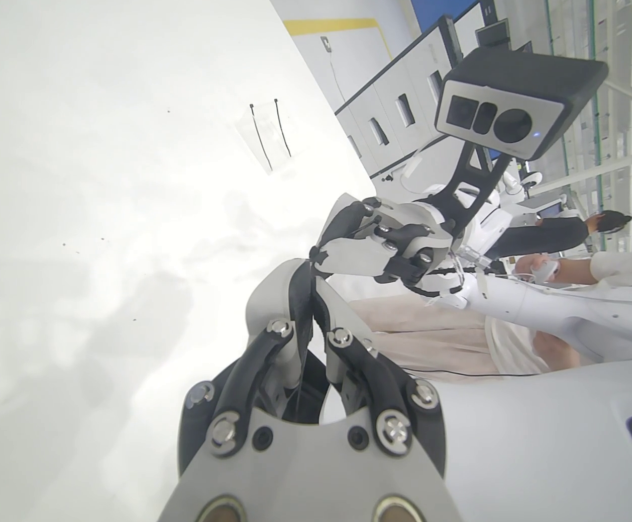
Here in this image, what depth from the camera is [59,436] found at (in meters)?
0.171

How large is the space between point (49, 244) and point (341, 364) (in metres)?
0.289

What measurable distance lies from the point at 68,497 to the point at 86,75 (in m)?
0.423

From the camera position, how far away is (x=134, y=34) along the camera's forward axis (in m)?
0.303

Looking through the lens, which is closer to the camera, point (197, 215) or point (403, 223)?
point (403, 223)

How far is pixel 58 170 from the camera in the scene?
0.218m

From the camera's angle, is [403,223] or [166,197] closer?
[403,223]

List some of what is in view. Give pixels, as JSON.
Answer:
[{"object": "zip tie", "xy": [304, 365]}]

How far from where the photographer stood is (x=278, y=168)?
440 millimetres

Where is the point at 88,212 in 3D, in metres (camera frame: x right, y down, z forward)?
(-0.233, -0.049, 0.227)

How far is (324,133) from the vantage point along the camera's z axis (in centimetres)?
57.8

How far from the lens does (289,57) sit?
1.779ft

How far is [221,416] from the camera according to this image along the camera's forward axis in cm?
6.0

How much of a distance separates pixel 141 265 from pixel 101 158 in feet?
0.404

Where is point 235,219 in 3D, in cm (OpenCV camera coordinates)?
(-12.4, -6.2, 34.7)

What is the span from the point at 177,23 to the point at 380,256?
1.550 feet

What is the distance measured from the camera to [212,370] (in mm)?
271

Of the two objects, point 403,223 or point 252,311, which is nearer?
point 252,311
